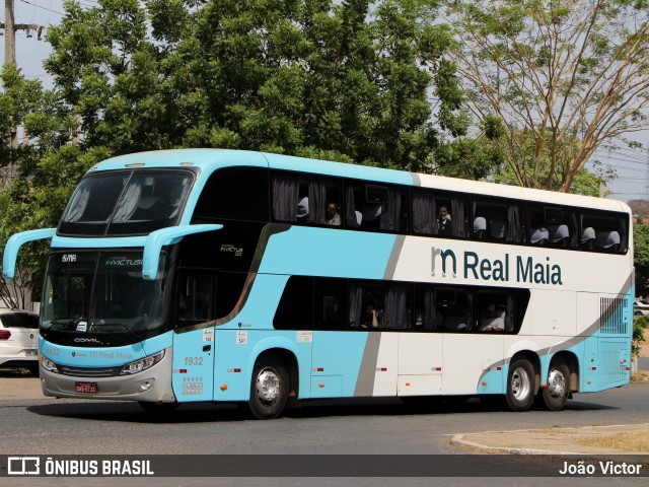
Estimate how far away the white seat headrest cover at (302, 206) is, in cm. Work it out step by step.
Opposite edges: (304, 196), (302, 218)
Real size: about 34.2 cm
Apparent size = sqrt((304 - 302)^2 + (218 - 196)^2) = 22 px
Focal length: about 1200 px
Distance from the camera = focal length * real size / apparent size = 1200 * 34.2 / 22 = 1865.5 cm
